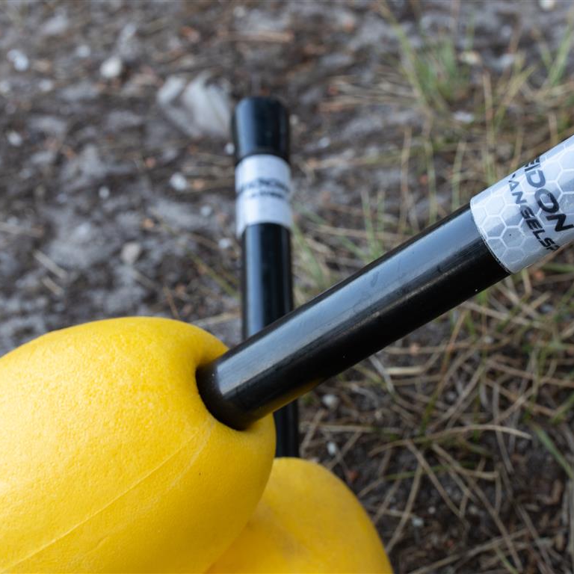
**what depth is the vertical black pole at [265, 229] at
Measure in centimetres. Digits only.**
45.9

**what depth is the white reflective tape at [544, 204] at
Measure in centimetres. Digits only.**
30.8

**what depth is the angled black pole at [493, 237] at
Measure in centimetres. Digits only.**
31.5

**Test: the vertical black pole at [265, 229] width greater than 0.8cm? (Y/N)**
Y

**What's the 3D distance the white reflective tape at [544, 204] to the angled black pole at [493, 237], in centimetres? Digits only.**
1.7

